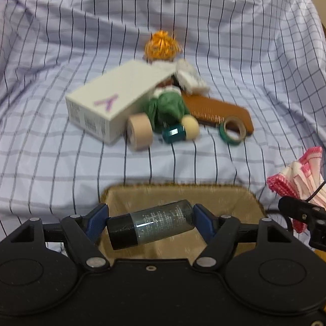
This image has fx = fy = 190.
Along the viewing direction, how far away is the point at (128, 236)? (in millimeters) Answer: 127mm
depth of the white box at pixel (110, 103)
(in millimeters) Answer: 244mm
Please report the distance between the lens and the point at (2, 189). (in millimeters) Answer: 202mm
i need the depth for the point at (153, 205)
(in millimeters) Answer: 257mm
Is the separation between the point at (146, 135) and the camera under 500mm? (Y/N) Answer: Y
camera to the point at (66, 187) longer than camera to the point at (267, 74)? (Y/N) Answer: N
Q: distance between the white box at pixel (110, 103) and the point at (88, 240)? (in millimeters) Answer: 212mm
